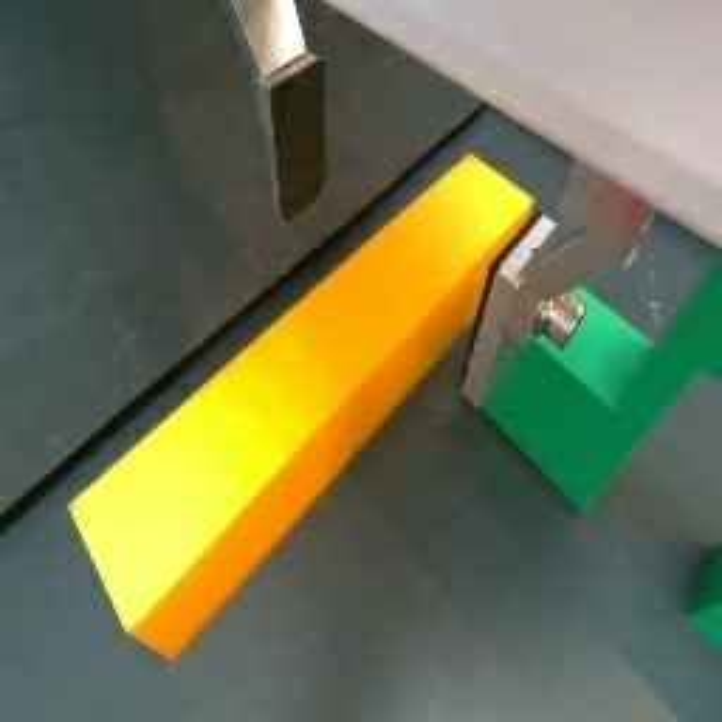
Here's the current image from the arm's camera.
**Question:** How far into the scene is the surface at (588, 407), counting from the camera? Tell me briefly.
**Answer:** The camera is 14.7 centimeters from the surface at (588, 407).

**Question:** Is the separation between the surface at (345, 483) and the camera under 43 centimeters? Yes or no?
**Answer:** yes

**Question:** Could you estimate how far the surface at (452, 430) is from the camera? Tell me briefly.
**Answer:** 18.8 centimeters or so.

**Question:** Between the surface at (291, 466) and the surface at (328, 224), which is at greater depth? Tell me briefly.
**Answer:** I'd go with the surface at (328, 224).

